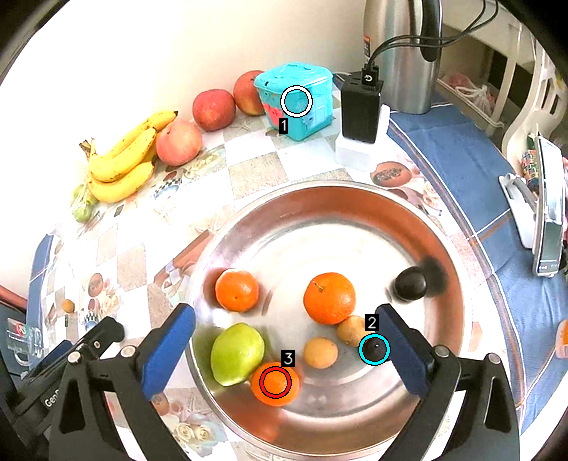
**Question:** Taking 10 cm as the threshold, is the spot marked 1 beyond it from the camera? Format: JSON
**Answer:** {"value": true}

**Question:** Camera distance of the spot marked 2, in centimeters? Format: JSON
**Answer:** {"value_cm": 13.6}

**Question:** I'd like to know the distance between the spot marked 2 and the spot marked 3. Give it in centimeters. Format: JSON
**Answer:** {"value_cm": 7.5}

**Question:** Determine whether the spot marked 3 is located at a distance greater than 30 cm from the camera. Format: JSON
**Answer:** {"value": false}

